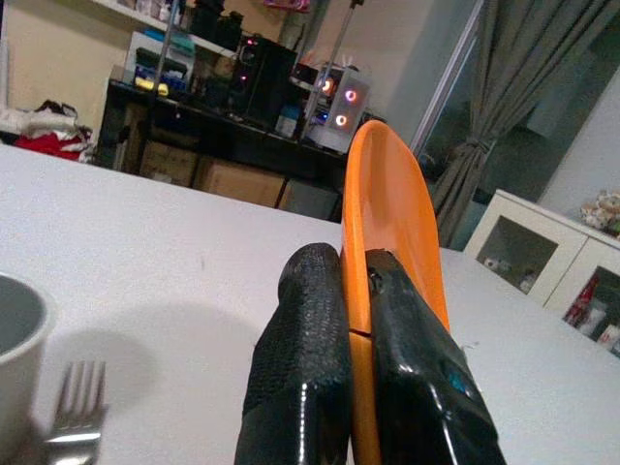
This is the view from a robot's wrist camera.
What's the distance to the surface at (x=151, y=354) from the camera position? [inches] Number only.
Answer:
12.3
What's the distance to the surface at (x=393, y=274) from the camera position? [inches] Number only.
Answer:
3.0
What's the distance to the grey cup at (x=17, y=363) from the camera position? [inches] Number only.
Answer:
7.0
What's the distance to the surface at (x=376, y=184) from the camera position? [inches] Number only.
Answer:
6.7
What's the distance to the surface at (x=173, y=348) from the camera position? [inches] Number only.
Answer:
12.9
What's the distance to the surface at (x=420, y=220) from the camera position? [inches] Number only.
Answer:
8.4
